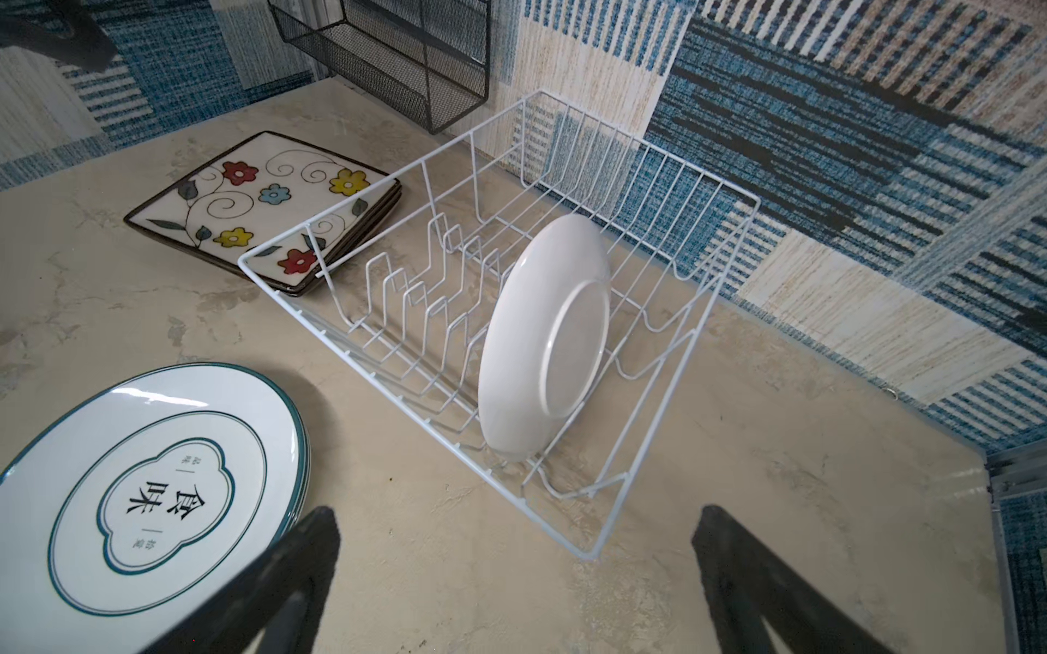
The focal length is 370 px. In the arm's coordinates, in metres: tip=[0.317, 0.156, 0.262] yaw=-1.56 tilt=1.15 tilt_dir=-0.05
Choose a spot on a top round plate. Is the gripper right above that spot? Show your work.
Top round plate: pixel (154, 489)
Where the gripper would land: (471, 608)
Gap right in the picture ≈ -0.260 m
Gap up in the picture ≈ 0.066 m
Picture right, in the arm's axes = (cos(yaw), sin(yaw)) = (cos(-1.56), sin(-1.56)) = (0.011, -1.000)
Picture up, in the arm's axes = (-sin(yaw), cos(yaw)) = (1.000, 0.011)
Move = gap right · picture right + gap up · picture up = -0.260 · (0.011, -1.000) + 0.066 · (1.000, 0.011) = (0.063, 0.261) m
Target = tip + move = (0.317, 0.156) + (0.063, 0.261) = (0.380, 0.417) m
Length of the move = √(0.063² + 0.261²) = 0.268 m
Lined up (within 0.02 m)? 0.268 ≥ 0.02, so no
